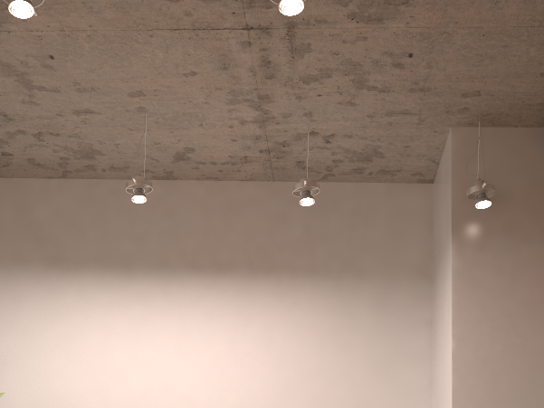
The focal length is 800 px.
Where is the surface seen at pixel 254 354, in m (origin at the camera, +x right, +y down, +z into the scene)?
(-0.10, 0.85, 4.47)

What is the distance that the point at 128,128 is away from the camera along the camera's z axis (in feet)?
14.1

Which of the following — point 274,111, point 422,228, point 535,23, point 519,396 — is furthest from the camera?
point 422,228

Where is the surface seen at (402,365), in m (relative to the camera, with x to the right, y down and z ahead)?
(0.73, 0.89, 4.39)

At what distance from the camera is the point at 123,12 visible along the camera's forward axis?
3.33 metres

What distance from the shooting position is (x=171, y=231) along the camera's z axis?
4784 mm

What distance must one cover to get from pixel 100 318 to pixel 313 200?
5.19 feet

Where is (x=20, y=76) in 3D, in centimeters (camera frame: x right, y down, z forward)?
(-118, -59, 383)

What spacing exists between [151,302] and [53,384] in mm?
735

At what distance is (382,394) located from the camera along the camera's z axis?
434 cm

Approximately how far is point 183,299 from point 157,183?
2.49 ft

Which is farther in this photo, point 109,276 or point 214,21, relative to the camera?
point 109,276

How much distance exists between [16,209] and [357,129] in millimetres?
2174

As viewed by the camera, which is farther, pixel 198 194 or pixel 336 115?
pixel 198 194

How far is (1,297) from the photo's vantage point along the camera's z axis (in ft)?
15.5

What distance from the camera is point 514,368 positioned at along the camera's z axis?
365 centimetres

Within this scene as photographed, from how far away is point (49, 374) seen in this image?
4514 mm

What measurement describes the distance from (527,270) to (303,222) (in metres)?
1.39

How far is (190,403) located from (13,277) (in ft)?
4.40

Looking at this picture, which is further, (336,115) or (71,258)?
(71,258)

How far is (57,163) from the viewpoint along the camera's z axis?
15.6 ft

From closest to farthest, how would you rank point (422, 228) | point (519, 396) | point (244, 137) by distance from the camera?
point (519, 396)
point (244, 137)
point (422, 228)

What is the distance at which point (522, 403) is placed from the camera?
3585 mm
